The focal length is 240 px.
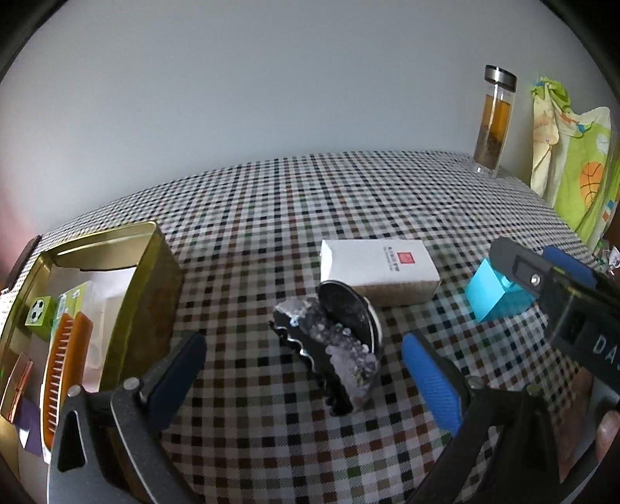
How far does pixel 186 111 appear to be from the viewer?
0.27 meters

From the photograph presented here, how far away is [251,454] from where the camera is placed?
0.298 feet

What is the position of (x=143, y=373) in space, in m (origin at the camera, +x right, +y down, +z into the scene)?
(-0.090, 0.062, 0.102)

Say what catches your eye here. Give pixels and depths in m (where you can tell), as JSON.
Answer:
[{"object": "orange comb", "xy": [62, 372]}, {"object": "round dark dish", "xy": [351, 310], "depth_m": 0.111}]

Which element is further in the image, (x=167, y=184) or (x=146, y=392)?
(x=167, y=184)

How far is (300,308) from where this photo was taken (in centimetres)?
12.1

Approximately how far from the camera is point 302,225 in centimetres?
21.6

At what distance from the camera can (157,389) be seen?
0.192 ft

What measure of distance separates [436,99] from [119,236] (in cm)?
49.8

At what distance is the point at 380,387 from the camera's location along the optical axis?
0.11 m

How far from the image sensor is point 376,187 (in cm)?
26.5

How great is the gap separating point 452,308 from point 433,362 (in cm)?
9.3

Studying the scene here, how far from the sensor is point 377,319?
10.4 cm

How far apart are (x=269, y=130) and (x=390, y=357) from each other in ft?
1.10

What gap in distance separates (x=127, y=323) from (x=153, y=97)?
0.33 metres

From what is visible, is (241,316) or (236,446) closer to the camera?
(236,446)

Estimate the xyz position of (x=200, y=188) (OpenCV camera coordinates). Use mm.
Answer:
(-139, -103, 289)

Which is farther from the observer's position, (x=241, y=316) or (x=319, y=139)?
(x=319, y=139)
